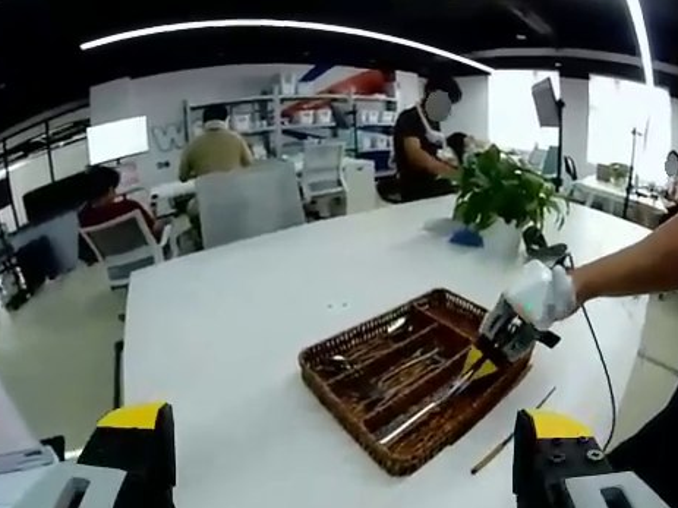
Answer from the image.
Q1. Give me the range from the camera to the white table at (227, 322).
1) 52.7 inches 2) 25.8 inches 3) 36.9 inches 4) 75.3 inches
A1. 2

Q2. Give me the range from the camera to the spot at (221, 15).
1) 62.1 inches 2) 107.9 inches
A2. 2

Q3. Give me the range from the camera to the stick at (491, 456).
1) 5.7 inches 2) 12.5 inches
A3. 2

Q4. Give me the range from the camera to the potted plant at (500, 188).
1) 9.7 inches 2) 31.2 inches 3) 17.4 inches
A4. 2

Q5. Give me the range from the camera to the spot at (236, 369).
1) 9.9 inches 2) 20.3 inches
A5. 2

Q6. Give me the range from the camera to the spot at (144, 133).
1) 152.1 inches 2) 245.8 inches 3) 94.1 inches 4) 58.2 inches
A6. 3

